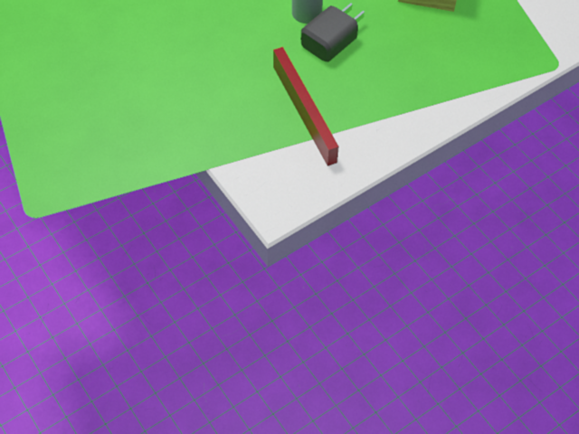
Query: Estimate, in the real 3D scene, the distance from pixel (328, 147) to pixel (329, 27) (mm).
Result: Roughly 116 mm.
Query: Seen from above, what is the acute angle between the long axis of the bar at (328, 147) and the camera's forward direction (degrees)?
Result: Roughly 24°.
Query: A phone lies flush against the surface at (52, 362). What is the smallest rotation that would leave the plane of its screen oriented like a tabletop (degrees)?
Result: Roughly 0°.
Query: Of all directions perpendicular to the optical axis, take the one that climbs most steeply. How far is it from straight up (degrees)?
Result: Roughly 58°.
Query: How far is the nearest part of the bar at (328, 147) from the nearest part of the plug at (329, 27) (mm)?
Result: Roughly 22 mm.
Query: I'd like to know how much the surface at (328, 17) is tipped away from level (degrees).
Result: Roughly 1°.
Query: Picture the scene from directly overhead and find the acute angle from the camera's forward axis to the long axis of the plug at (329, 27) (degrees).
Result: Roughly 41°.
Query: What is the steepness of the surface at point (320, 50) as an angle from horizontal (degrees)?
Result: Roughly 89°.
